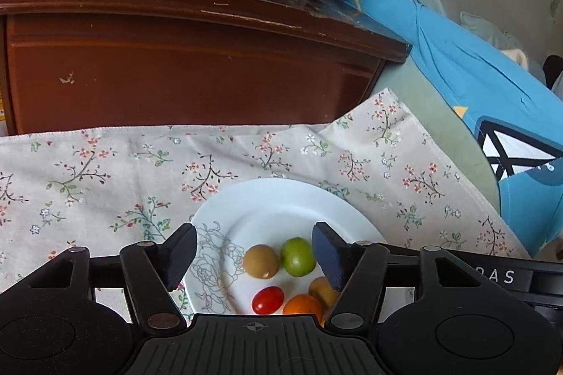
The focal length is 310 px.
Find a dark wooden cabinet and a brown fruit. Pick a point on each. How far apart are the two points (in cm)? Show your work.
Dark wooden cabinet: pixel (188, 66), depth ≈ 28.9 cm
Brown fruit: pixel (262, 261), depth ≈ 23.0 cm
Offset in the image plane ≈ 18.0 cm
Depth offset = 28.9 - 23.0 = 5.9 cm
Total distance = sqrt(offset in the image plane^2 + depth offset^2) = sqrt(18.0^2 + 5.9^2) = 18.9 cm
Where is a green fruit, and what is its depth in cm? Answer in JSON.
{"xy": [298, 257], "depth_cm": 23.7}
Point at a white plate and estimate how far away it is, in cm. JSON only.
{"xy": [277, 196], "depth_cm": 30.5}
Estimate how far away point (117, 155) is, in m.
0.281
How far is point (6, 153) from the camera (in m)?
0.234
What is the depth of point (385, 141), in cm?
39.8
